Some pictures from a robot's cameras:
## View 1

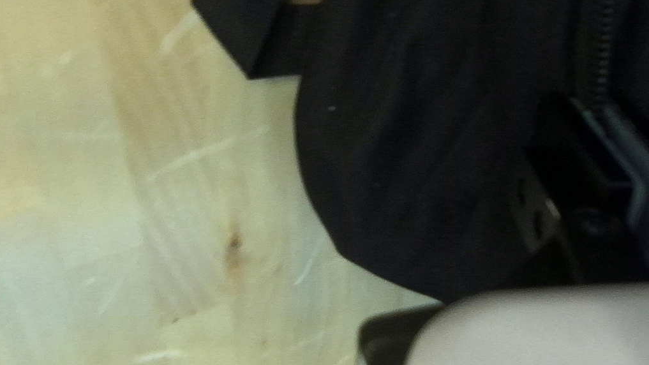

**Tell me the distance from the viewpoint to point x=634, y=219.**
122 mm, roughly.

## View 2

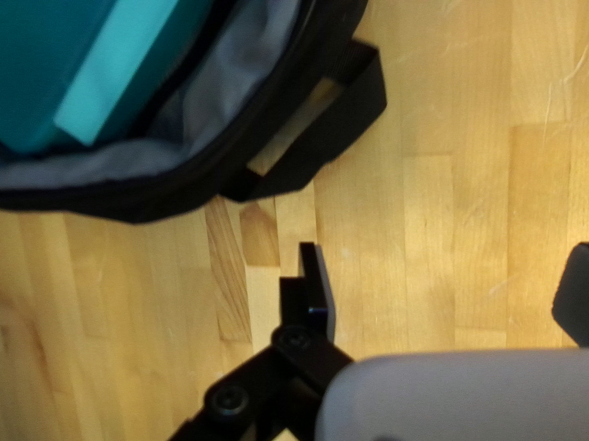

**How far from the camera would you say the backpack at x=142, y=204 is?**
Roughly 204 mm.

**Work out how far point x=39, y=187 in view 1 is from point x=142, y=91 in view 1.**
It's about 43 mm.

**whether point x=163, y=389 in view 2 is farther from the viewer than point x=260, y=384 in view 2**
yep

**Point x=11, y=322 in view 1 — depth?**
The camera is 225 mm from point x=11, y=322 in view 1.

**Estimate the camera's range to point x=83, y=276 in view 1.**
Somewhere near 231 mm.

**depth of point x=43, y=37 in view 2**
It's about 211 mm away.

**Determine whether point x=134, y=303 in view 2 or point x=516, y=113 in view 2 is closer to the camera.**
Point x=516, y=113 in view 2, I think.

